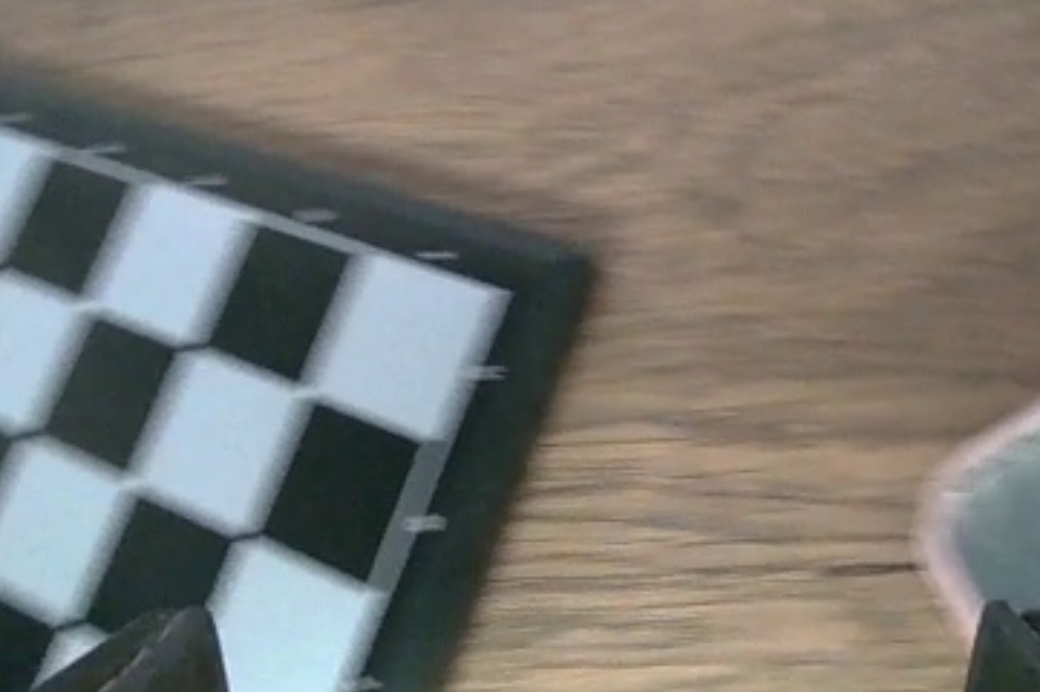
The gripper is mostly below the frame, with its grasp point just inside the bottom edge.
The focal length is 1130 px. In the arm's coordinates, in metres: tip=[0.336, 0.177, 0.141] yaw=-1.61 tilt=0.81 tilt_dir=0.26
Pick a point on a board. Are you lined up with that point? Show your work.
Board: at (36, 364)
Spot straight below the gripper: (794, 672)
Error right in the picture ≈ -0.167 m
Error up in the picture ≈ 0.066 m
Picture right, in the arm's axes = (cos(yaw), sin(yaw)) = (cos(-1.61), sin(-1.61)) = (-0.039, -0.999)
Picture up, in the arm's axes = (-sin(yaw), cos(yaw)) = (0.999, -0.039)
Move = error right × picture right + error up × picture up = -0.167 × (-0.039, -0.999) + 0.066 × (0.999, -0.039) = (0.072, 0.164) m
New position = tip + move = (0.336, 0.177) + (0.072, 0.164) = (0.408, 0.341) m
Distance to move = √(0.072² + 0.164²) = 0.179 m
Lined up (within 0.02 m)? 0.179 ≥ 0.02, so no
